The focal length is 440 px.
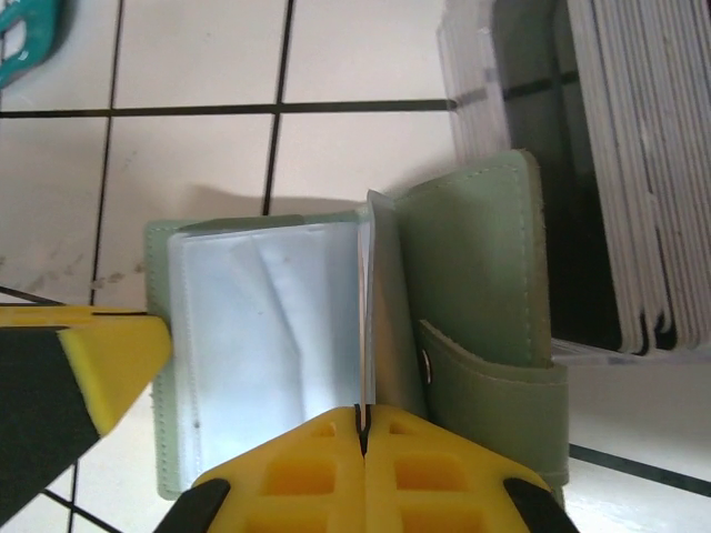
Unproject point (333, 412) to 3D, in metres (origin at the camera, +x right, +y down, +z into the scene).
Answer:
(-0.004, 0.028, 0.086)

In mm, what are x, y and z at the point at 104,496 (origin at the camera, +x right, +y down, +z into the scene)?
(-123, 111, 213)

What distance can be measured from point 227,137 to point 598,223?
0.493ft

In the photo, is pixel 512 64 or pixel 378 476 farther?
pixel 512 64

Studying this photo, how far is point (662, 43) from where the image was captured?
0.070m

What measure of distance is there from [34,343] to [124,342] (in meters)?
0.025

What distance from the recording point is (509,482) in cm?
6.1

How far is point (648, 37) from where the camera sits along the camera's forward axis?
7.1cm

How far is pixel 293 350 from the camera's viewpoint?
0.471ft

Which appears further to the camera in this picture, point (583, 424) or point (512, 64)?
point (583, 424)

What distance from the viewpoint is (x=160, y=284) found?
15.6cm

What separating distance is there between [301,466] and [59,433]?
93 millimetres

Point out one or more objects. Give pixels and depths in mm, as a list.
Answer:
- soft grey-green rectangular card holder [478, 267]: 90 mm

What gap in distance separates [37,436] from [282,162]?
11.7 centimetres

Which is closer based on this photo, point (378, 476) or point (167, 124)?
point (378, 476)

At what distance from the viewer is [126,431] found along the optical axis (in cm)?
20.7

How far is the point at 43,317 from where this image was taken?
0.454 feet

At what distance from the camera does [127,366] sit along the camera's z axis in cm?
14.0
